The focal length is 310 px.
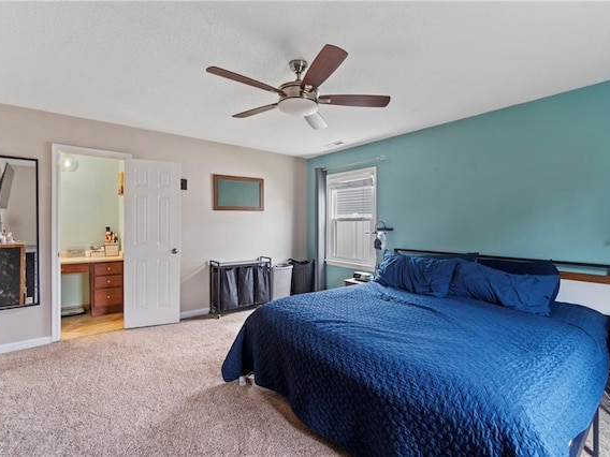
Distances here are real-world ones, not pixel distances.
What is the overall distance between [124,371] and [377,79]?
3.27m

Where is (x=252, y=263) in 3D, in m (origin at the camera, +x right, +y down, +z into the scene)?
(-0.77, 0.52, 4.61)

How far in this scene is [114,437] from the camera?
75.4 inches

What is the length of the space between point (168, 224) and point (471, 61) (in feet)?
12.0

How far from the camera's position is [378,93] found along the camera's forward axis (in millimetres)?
2733

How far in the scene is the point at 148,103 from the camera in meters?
3.07

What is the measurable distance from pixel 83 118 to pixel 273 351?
11.1 feet

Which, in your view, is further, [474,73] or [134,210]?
[134,210]

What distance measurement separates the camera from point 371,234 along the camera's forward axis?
4.46 metres

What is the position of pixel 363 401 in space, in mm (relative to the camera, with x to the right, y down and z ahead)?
(295, 870, 1550)

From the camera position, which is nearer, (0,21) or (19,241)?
(0,21)

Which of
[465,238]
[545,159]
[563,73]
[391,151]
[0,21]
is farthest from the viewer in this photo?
[391,151]

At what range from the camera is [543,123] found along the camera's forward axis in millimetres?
2778

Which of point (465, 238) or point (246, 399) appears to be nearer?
point (246, 399)

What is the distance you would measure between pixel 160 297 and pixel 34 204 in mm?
1651

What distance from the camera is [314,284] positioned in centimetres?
528

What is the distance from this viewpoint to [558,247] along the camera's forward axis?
2.68 metres

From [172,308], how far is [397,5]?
3957 millimetres

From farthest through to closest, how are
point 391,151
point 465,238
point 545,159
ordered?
point 391,151, point 465,238, point 545,159

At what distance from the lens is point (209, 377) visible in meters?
2.65

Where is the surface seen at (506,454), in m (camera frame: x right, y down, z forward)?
(0.73, 0.82, 1.12)

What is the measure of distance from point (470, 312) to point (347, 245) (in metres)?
2.74

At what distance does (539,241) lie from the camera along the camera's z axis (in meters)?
2.80
